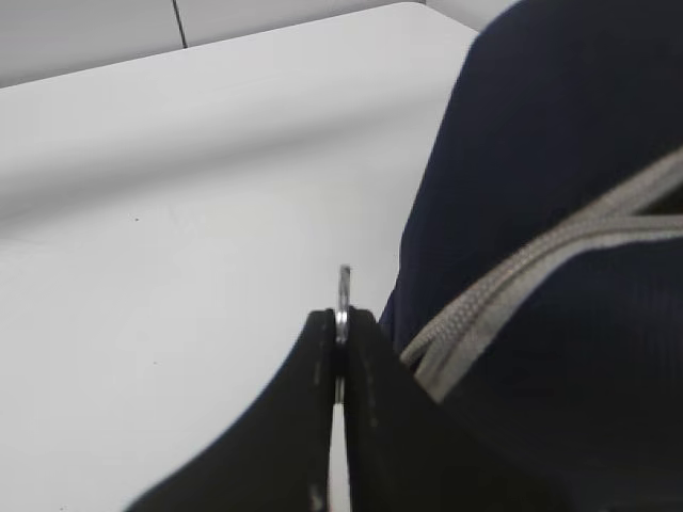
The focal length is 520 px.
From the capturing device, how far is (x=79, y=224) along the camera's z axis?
417mm

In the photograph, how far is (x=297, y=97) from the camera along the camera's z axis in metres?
0.57

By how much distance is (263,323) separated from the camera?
0.33m

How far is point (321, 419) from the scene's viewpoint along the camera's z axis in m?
0.08

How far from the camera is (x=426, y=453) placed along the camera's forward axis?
6.7cm

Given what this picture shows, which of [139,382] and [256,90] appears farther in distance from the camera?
[256,90]

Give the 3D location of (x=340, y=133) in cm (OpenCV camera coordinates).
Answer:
(-0.3, -9.9, 50.5)

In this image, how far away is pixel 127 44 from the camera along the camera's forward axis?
641 mm

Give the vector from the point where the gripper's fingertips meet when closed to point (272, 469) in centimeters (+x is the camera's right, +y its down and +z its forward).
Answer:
(-0.7, 0.3, -5.8)

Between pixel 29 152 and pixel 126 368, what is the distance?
0.993ft

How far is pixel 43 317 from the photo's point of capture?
1.132 ft

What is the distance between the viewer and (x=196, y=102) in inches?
22.38

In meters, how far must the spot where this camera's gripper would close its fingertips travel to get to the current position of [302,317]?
0.21

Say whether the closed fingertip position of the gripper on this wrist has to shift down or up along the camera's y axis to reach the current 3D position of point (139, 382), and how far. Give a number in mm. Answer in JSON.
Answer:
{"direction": "down", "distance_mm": 59}

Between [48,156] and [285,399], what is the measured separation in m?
0.51

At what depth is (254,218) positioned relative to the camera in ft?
1.35

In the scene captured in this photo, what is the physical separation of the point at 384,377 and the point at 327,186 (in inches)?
14.15

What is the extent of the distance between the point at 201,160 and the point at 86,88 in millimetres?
233

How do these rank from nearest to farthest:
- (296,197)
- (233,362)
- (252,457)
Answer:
(252,457) < (233,362) < (296,197)

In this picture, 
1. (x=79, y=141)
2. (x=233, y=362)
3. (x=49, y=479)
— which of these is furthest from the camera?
(x=79, y=141)

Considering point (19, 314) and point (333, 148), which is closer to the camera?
point (19, 314)

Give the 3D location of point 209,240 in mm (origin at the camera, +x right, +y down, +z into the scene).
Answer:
(-101, 3, 395)

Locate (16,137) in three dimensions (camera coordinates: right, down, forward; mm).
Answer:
(-327, -99, 528)

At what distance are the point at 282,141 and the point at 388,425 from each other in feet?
1.47

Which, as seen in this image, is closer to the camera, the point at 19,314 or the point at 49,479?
the point at 49,479

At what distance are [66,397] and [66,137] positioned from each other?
1.040 ft

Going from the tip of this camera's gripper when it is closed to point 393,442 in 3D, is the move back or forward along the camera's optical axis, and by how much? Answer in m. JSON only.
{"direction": "back", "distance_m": 0.051}
